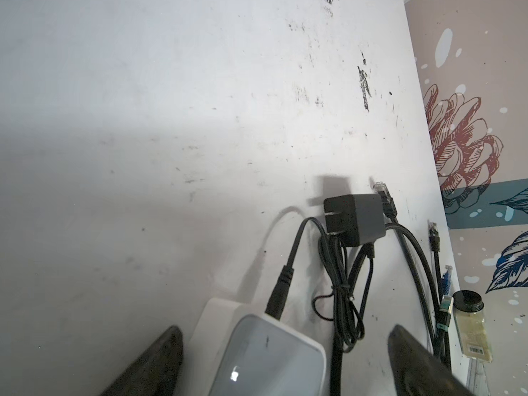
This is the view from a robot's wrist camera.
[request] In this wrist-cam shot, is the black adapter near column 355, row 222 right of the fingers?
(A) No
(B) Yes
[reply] (B) Yes
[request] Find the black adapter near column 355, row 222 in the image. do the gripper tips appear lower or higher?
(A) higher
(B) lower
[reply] (B) lower
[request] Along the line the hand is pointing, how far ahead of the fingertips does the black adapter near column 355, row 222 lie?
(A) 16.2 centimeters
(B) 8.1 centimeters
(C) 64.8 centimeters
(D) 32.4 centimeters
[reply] (B) 8.1 centimeters
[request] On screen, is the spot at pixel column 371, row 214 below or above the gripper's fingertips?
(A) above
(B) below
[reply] (A) above
